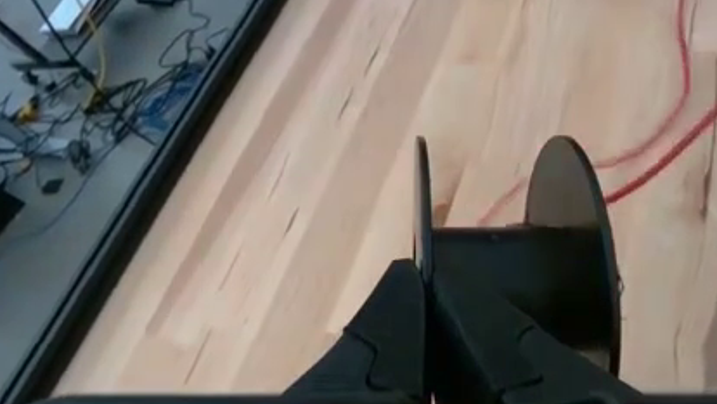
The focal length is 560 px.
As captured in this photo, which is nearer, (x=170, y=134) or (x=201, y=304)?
(x=201, y=304)

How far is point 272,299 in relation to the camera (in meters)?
0.317

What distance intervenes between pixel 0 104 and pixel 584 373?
316.2 centimetres

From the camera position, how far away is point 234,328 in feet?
1.045

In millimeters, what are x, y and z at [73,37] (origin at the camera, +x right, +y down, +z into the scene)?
(-1273, -736, 2506)

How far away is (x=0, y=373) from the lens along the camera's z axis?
170.0 centimetres

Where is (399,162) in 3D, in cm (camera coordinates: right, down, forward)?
(2.4, -2.3, 32.7)

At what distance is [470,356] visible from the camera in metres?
0.071

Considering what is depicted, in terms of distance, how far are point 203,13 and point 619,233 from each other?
2344mm

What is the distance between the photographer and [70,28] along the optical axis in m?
2.476

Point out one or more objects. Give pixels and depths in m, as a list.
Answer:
- small black spool (567,245): 0.120 m

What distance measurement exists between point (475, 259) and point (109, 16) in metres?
2.998

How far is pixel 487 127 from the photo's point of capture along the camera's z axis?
0.309 m

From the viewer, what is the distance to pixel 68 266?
5.953 ft

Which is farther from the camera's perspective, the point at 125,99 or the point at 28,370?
the point at 125,99

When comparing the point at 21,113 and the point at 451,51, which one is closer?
the point at 451,51

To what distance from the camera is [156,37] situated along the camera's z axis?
2405 mm

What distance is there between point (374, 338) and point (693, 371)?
182 millimetres
